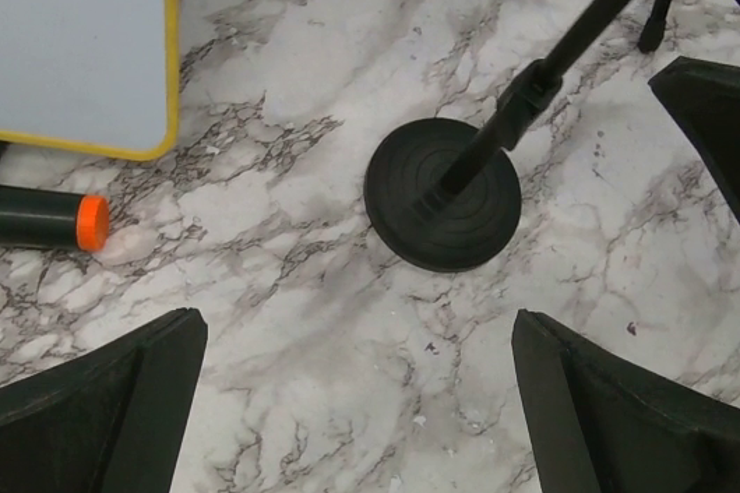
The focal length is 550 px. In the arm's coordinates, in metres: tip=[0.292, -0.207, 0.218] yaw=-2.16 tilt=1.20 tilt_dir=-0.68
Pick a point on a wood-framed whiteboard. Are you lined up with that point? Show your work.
Wood-framed whiteboard: pixel (56, 4)
Going straight down, the gripper lands at: (299, 387)
Error right in the picture ~ -0.138 m
Error up in the picture ~ 0.179 m
Picture right, in the arm's axes = (cos(yaw), sin(yaw)) = (cos(-2.16), sin(-2.16)) = (-0.556, -0.831)
Picture up, in the arm's axes = (-sin(yaw), cos(yaw)) = (0.831, -0.556)
Move = error right * picture right + error up * picture up = -0.138 * (-0.556, -0.831) + 0.179 * (0.831, -0.556) = (0.225, 0.015) m
Target = tip + move = (0.292, -0.207) + (0.225, 0.015) = (0.517, -0.192) m
Distance to move = sqrt(0.225**2 + 0.015**2) = 0.225 m
Lined up (within 0.02 m)? 0.225 >= 0.02, so no
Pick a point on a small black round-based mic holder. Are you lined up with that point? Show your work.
Small black round-based mic holder: pixel (443, 200)
Going straight down, the gripper lands at: (299, 387)
Error right in the picture ~ 0.088 m
Error up in the picture ~ 0.122 m
Picture right, in the arm's axes = (cos(yaw), sin(yaw)) = (cos(-2.16), sin(-2.16)) = (-0.556, -0.831)
Picture up, in the arm's axes = (-sin(yaw), cos(yaw)) = (0.831, -0.556)
Move = error right * picture right + error up * picture up = 0.088 * (-0.556, -0.831) + 0.122 * (0.831, -0.556) = (0.052, -0.141) m
Target = tip + move = (0.292, -0.207) + (0.052, -0.141) = (0.344, -0.348) m
Distance to move = sqrt(0.052**2 + (-0.141)**2) = 0.150 m
Lined up (within 0.02 m)? 0.150 >= 0.02, so no
